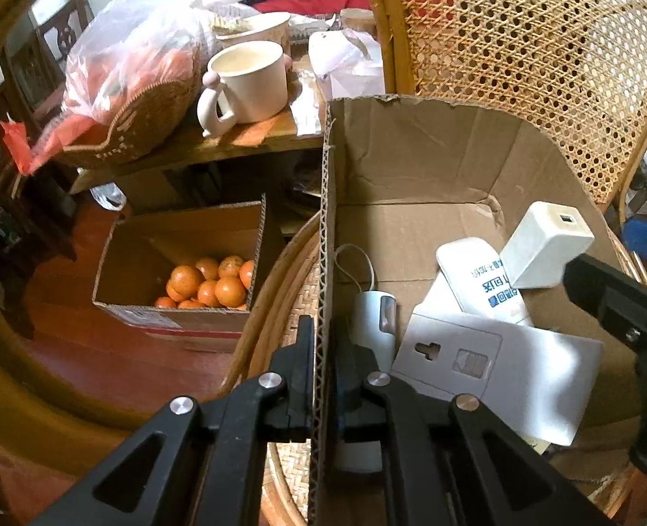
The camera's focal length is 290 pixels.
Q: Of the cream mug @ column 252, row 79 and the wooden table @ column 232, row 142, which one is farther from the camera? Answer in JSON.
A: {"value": "wooden table"}
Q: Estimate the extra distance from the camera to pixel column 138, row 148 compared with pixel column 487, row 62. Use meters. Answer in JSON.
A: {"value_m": 0.102}
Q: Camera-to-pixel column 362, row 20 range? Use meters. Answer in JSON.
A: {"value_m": 0.342}
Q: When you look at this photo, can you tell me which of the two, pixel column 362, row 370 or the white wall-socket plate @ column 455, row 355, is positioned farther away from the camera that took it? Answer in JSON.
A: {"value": "white wall-socket plate @ column 455, row 355"}
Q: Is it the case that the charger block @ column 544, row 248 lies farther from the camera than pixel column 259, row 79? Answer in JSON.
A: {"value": false}
